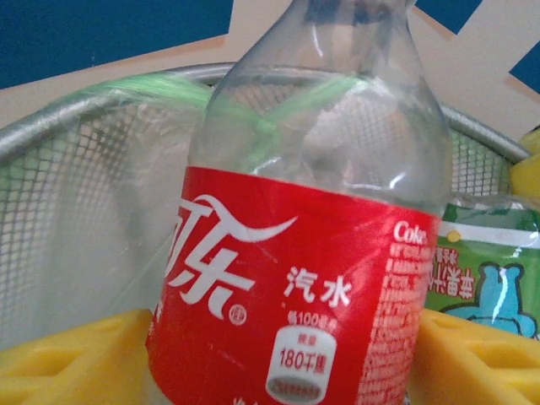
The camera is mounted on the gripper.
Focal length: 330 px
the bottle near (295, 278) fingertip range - 1.5 inches
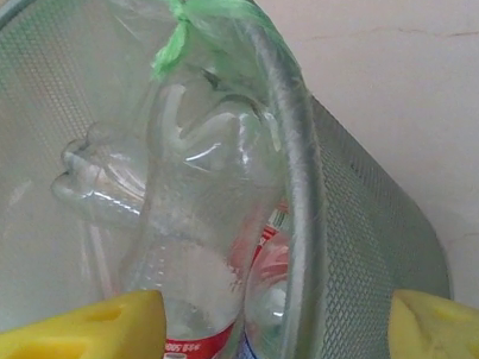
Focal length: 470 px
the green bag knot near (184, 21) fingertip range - 4.6 inches
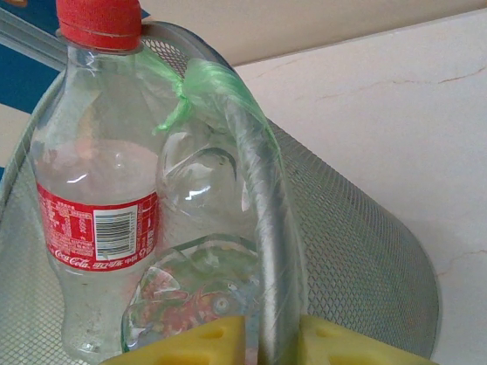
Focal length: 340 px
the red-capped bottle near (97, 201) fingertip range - 4.2 inches
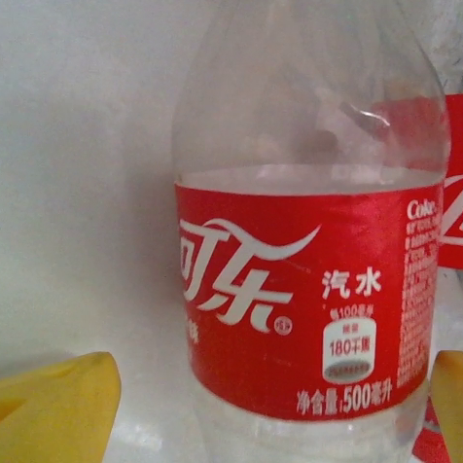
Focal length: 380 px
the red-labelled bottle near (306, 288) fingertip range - 1.4 inches
